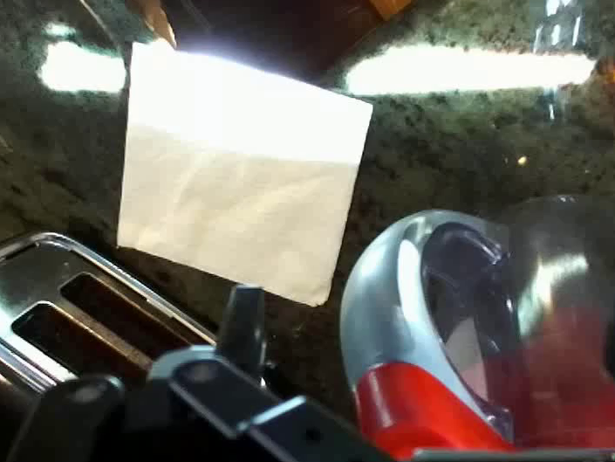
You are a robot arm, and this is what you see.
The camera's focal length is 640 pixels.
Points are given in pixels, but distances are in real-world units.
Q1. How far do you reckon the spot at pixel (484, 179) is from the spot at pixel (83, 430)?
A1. approx. 33 centimeters

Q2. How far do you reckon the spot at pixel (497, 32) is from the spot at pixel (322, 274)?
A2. approx. 19 centimeters

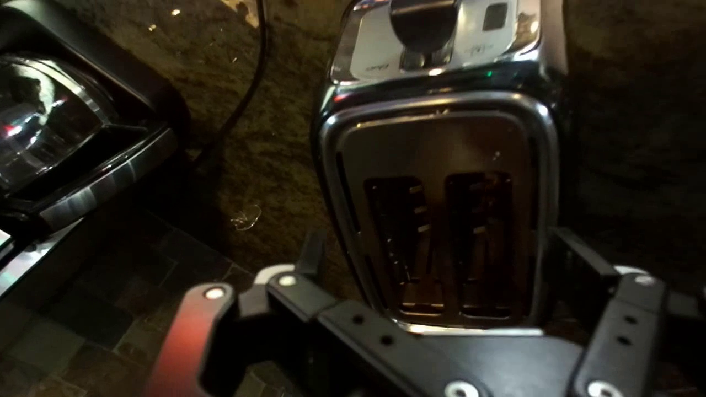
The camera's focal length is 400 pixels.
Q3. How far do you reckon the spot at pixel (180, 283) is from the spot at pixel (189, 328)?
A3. approx. 55 centimeters

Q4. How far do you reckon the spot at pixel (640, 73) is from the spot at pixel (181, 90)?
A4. approx. 45 centimeters

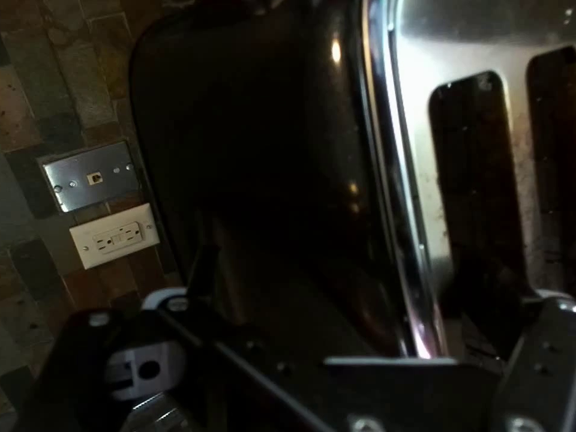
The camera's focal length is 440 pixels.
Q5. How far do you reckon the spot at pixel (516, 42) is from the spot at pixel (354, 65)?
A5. approx. 7 centimeters

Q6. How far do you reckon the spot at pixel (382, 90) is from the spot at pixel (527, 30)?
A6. approx. 7 centimeters

